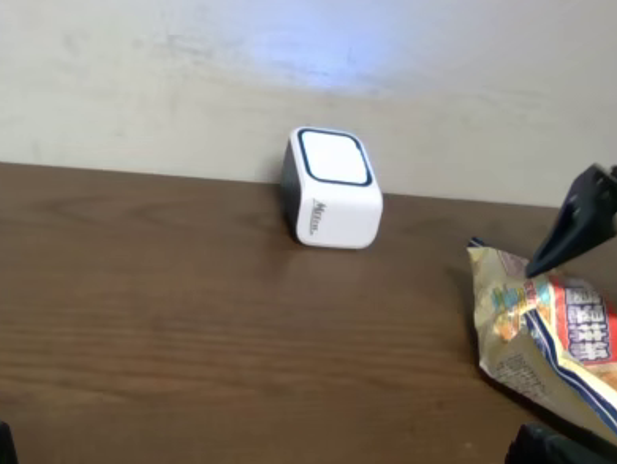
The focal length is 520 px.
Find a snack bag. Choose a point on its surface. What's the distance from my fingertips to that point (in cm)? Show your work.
Where the fingertips would meet: at (253, 452), depth ≈ 9.5 cm
Snack bag: at (562, 353), depth ≈ 34.7 cm
Forward = object depth - fingertip depth = 34.7 - 9.5 = 25.2 cm
Right of the fingertips ≈ 20.7 cm
Down from the fingertips ≈ 2.3 cm
Straight-line distance = √(forward² + right² + down²) = √(25.2² + 20.7² + 2.3²) = 32.7 cm
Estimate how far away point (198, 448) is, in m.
0.297
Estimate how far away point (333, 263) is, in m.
0.509
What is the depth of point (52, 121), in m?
0.552
